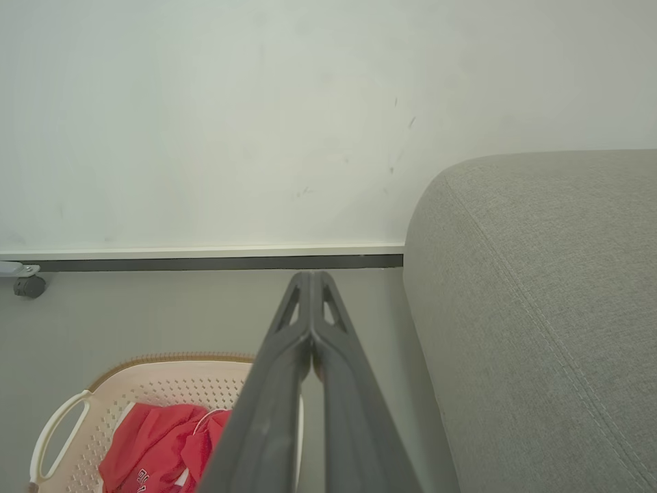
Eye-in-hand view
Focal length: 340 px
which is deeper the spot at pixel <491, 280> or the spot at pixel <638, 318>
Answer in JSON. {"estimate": "spot at pixel <491, 280>"}
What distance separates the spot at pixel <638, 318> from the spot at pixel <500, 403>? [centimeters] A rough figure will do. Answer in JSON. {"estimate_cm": 12}
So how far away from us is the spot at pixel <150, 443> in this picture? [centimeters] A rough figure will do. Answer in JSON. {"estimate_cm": 44}
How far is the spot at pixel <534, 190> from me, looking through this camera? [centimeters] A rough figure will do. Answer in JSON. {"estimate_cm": 39}
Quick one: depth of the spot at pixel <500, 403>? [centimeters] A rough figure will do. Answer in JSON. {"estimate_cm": 27}
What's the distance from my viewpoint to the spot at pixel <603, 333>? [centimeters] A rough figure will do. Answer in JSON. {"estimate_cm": 23}
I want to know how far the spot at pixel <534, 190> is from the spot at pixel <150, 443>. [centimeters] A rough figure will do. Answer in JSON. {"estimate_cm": 59}
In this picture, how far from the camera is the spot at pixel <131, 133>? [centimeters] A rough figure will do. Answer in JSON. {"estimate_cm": 66}
